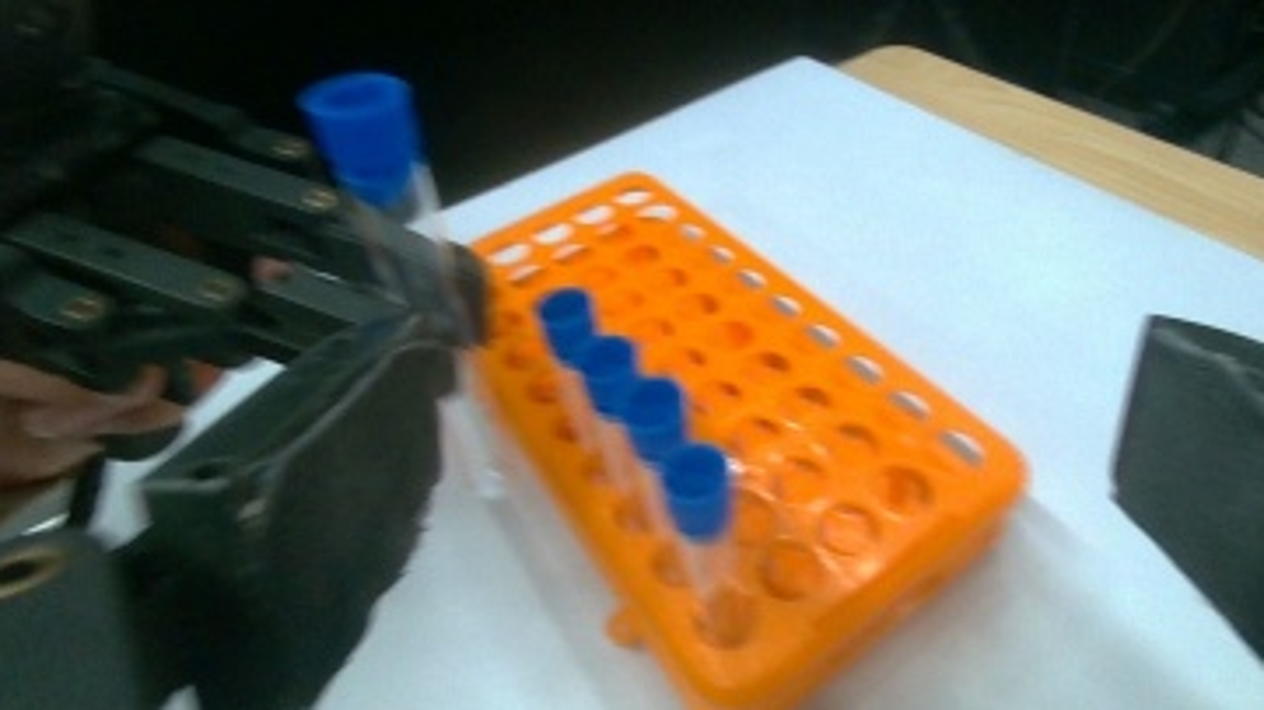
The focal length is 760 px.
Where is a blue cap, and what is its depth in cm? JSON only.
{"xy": [358, 106], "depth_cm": 13.3}
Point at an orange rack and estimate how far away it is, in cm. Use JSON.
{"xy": [877, 473], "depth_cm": 23.9}
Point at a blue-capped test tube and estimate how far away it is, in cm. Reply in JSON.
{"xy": [656, 424], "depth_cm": 17.0}
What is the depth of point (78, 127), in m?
0.175
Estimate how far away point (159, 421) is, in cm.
20.9
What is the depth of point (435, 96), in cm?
102.4
